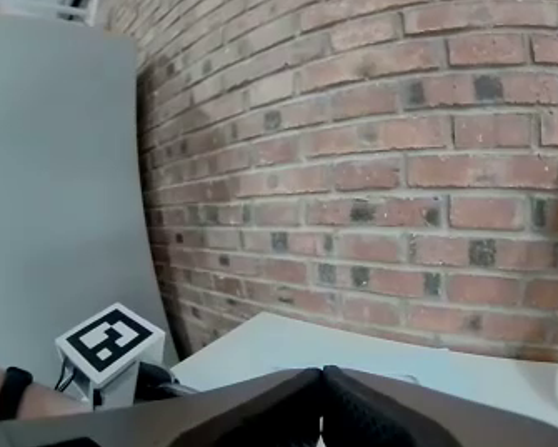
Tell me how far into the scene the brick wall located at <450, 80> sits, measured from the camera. 29.2cm
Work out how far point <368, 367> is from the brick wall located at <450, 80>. 46.6cm
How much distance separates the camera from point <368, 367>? 35.2cm
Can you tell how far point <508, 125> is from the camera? 25.5cm
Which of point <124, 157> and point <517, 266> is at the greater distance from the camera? point <124, 157>
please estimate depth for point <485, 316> 30.4cm
